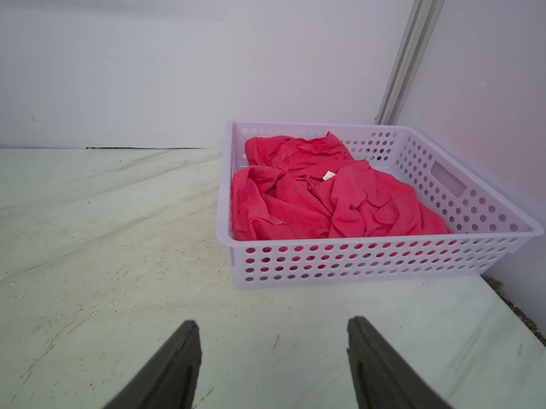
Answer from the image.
[INFO] the lavender perforated basket seen at 373,263 offset left or right of the gripper: right by 10.5 cm
[INFO] the lavender perforated basket seen at 373,263 offset from the jaw tips along pointing direction: 12.7 cm
[INFO] the hot pink t-shirt seen at 320,191 L/R of the gripper: right
[INFO] the hot pink t-shirt seen at 320,191 camera range: 32.8 cm
